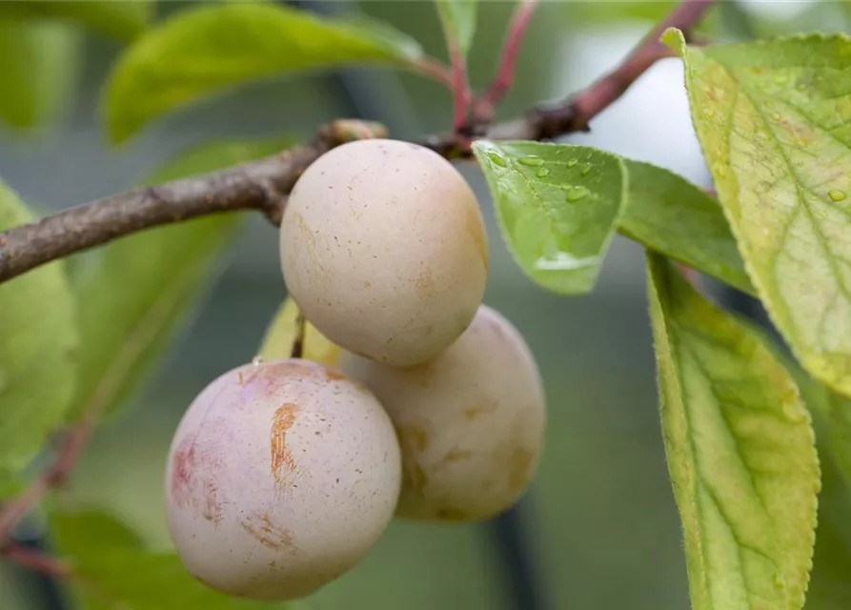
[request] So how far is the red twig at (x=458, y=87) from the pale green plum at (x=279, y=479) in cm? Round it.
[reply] 8 cm
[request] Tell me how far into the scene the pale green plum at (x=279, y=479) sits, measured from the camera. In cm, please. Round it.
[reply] 17 cm
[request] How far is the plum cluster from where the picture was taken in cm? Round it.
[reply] 18 cm
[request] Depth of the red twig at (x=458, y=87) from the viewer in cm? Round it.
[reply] 22 cm
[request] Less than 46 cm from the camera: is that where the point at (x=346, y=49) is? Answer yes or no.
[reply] yes
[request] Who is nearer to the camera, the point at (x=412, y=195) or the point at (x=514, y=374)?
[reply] the point at (x=412, y=195)
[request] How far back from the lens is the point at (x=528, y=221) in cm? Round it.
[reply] 15 cm
